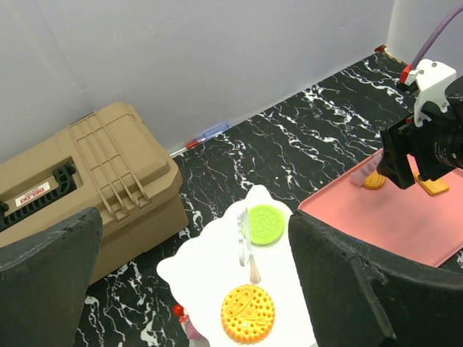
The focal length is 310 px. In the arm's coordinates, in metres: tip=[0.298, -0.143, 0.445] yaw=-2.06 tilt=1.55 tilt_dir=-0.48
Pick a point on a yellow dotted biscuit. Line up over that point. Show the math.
Yellow dotted biscuit: at (248, 309)
Where the gripper would land: (229, 312)
Offset right in the image ≈ 0.017 m
Offset up in the image ≈ 0.002 m
Image right, in the arm's axes = (cos(yaw), sin(yaw)) = (cos(-2.06), sin(-2.06)) = (-0.470, -0.883)
Image up, in the arm's axes = (-sin(yaw), cos(yaw)) = (0.883, -0.470)
Move = offset right × image right + offset up × image up = 0.017 × (-0.470, -0.883) + 0.002 × (0.883, -0.470) = (-0.006, -0.016) m
New position = tip + move = (0.298, -0.143) + (-0.006, -0.016) = (0.292, -0.159) m
Length of the move = √((-0.006)² + (-0.016)²) = 0.017 m
Already lined up (within 0.02 m)? 0.017 < 0.02, so yes
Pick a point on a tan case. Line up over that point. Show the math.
Tan case: at (126, 176)
Where the gripper would land: (229, 312)
Offset right in the image ≈ -0.147 m
Offset up in the image ≈ 0.215 m
Image right, in the arm's axes = (cos(yaw), sin(yaw)) = (cos(-2.06), sin(-2.06)) = (-0.470, -0.883)
Image up, in the arm's axes = (-sin(yaw), cos(yaw)) = (0.883, -0.470)
Move = offset right × image right + offset up × image up = -0.147 × (-0.470, -0.883) + 0.215 × (0.883, -0.470) = (0.259, 0.029) m
New position = tip + move = (0.298, -0.143) + (0.259, 0.029) = (0.557, -0.114) m
Length of the move = √(0.259² + 0.029²) = 0.261 m
Already lined up (within 0.02 m)? 0.261 ≥ 0.02, so no
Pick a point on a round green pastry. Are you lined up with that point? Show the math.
Round green pastry: at (267, 218)
Where the gripper would land: (229, 312)
Offset right in the image ≈ 0.045 m
Offset up in the image ≈ 0.091 m
Image right, in the arm's axes = (cos(yaw), sin(yaw)) = (cos(-2.06), sin(-2.06)) = (-0.470, -0.883)
Image up, in the arm's axes = (-sin(yaw), cos(yaw)) = (0.883, -0.470)
Move = offset right × image right + offset up × image up = 0.045 × (-0.470, -0.883) + 0.091 × (0.883, -0.470) = (0.059, -0.083) m
New position = tip + move = (0.298, -0.143) + (0.059, -0.083) = (0.357, -0.226) m
Length of the move = √(0.059² + (-0.083)²) = 0.102 m
Lined up (within 0.02 m)? 0.102 ≥ 0.02, so no
